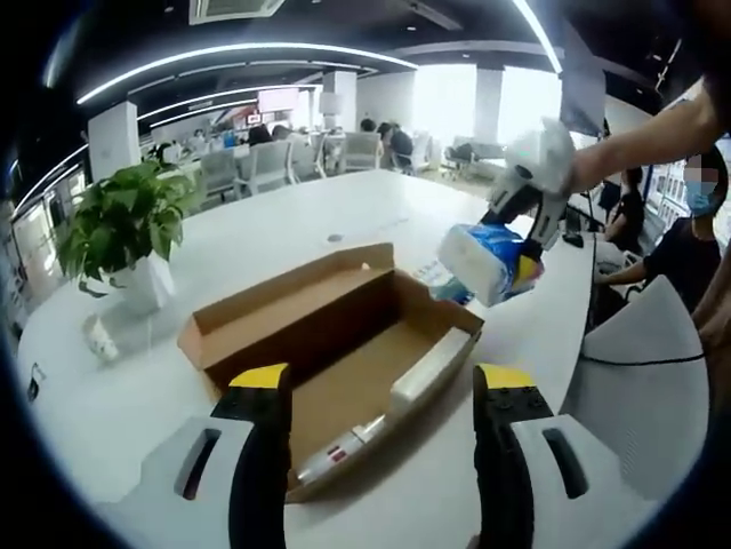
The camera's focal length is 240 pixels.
For this image, determine the depth of the spot at (189, 224).
a. 28.1 in
b. 13.7 in
a.
need distance the spot at (563, 355) to the spot at (504, 287)
a. 9.7 in
b. 15.4 in
a.
what is distance of the spot at (563, 355) to the camera
a. 41.9 in
b. 22.4 in
c. 11.9 in
c.
Please compare the spot at (295, 201) and the spot at (504, 287) and say which is nearer to the camera.
a. the spot at (504, 287)
b. the spot at (295, 201)
a.
Which is more close to camera, the spot at (366, 357) or the spot at (529, 100)?
a. the spot at (366, 357)
b. the spot at (529, 100)
a.
How far back from the lens is the spot at (563, 161)?
a. 4.7 in
b. 6.8 in
c. 14.3 in
d. 9.9 in
b.
